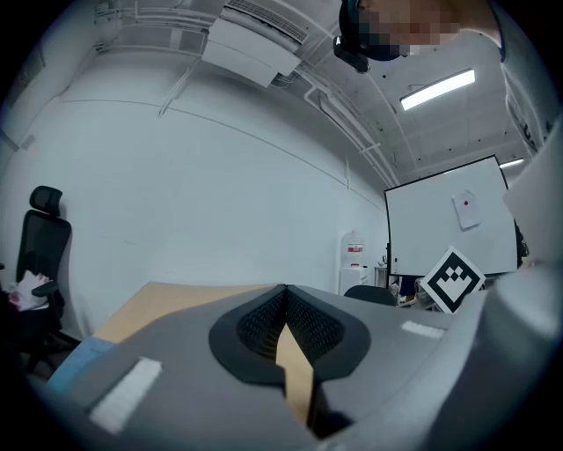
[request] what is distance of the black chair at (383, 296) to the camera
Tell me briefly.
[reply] Close to 28.5 in.
